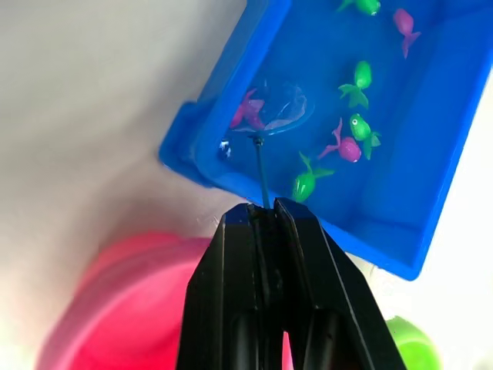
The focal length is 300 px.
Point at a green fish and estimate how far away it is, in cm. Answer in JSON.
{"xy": [363, 69], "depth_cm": 24.2}
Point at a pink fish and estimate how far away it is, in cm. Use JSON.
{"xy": [404, 22], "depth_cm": 26.3}
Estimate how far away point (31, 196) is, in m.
0.162
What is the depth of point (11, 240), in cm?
15.8
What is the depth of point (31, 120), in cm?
16.3
